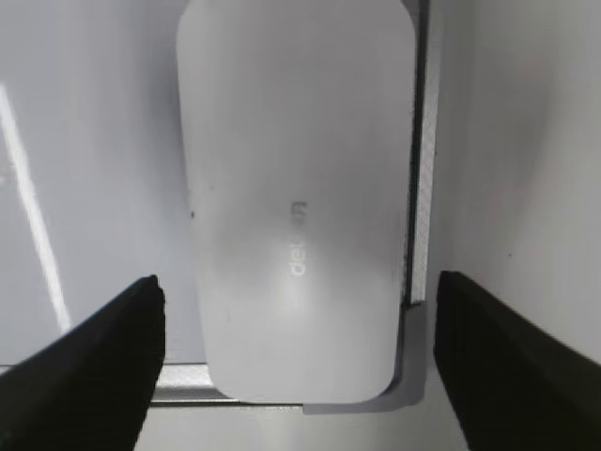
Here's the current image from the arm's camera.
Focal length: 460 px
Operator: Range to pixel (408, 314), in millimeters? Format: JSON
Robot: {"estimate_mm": 182}
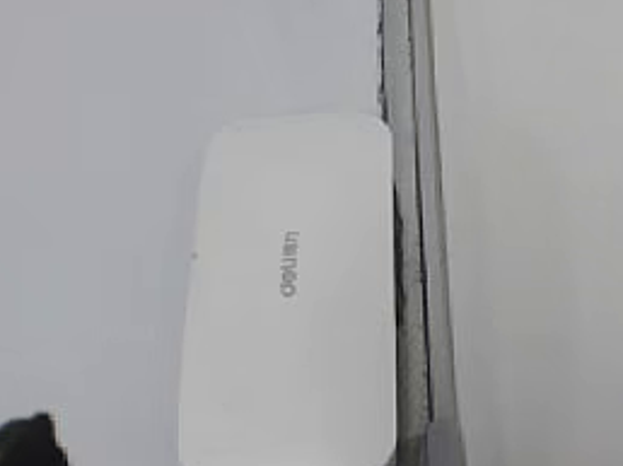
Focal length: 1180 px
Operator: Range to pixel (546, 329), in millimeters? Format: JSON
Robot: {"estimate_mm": 366}
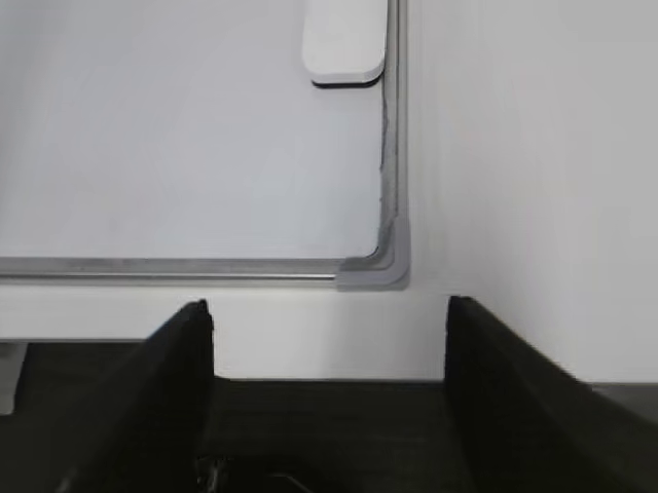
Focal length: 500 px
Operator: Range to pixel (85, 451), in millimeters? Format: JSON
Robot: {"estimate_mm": 65}
